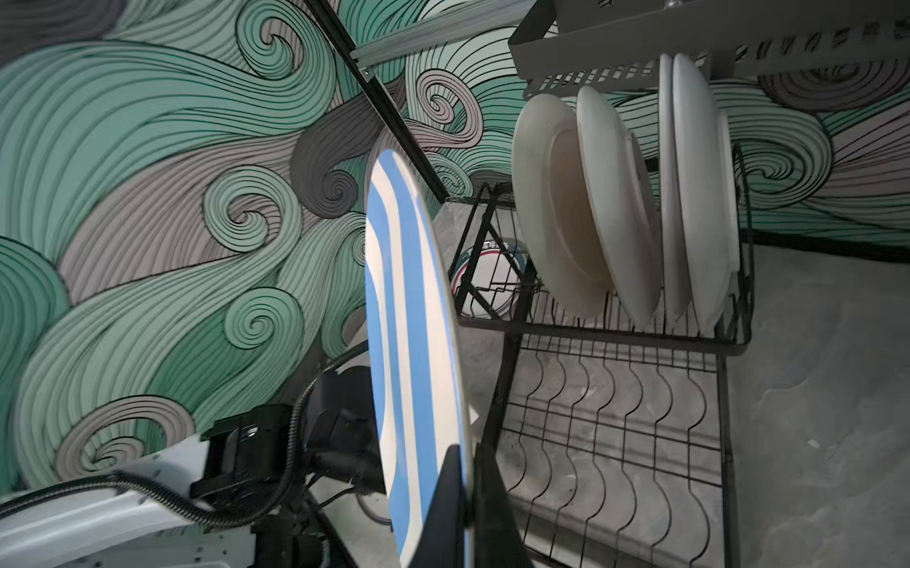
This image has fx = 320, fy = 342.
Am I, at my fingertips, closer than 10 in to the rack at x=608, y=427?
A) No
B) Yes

A

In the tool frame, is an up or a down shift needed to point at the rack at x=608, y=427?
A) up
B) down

B

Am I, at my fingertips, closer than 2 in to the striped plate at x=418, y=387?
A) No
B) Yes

B

